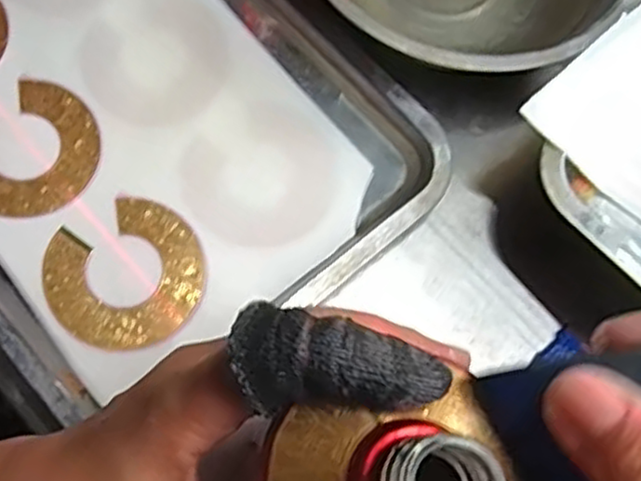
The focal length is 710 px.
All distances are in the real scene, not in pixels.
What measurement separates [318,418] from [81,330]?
203 mm

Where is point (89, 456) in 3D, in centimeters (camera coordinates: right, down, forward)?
(-7.6, 7.0, 21.7)

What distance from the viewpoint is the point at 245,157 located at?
40.6 cm

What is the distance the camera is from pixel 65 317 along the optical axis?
0.351 m

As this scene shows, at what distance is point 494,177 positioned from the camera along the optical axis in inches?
17.15

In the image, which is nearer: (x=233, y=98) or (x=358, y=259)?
(x=358, y=259)

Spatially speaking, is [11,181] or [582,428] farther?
[11,181]

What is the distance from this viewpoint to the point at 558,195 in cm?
36.5

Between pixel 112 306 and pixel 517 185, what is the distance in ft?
0.795

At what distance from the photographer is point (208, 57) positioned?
0.424 metres

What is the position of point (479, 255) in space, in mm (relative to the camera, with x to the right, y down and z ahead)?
(86, 10, 414)

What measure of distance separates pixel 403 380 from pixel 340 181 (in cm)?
23.1

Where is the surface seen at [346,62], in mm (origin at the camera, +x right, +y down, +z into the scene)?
(12, -101, 422)

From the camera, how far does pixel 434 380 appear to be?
0.606ft

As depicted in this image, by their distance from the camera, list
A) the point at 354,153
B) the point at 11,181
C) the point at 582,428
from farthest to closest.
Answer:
the point at 354,153 > the point at 11,181 > the point at 582,428

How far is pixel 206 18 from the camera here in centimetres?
43.0

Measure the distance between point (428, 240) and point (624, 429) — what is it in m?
0.244

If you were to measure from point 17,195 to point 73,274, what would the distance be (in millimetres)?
56

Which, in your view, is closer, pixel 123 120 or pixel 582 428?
pixel 582 428

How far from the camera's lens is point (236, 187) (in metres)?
0.397

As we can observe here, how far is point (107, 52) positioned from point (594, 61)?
263 millimetres

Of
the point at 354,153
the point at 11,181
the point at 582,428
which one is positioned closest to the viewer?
the point at 582,428

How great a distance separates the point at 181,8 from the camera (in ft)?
1.409
